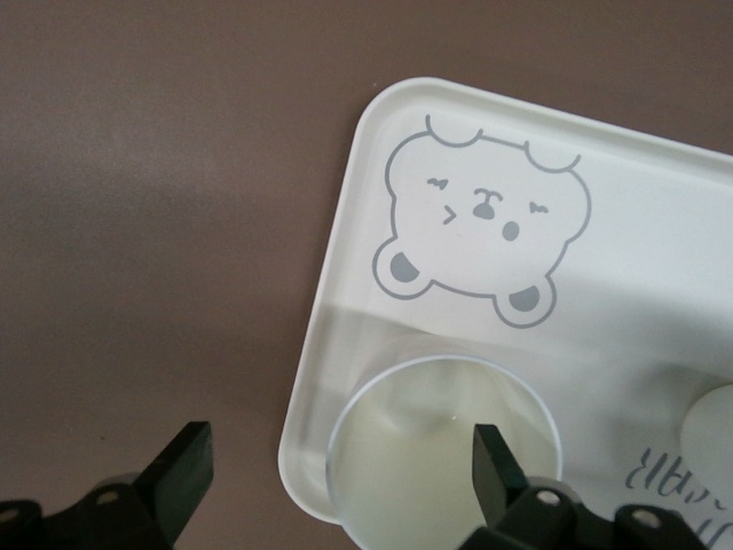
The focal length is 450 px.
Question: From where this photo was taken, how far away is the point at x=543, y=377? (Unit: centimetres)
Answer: approx. 22.7 cm

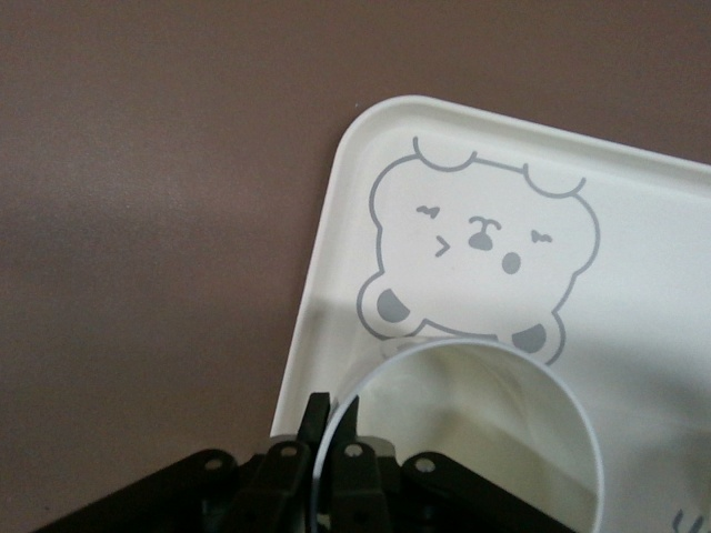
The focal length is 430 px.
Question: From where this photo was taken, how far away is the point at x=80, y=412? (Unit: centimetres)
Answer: approx. 19.4 cm

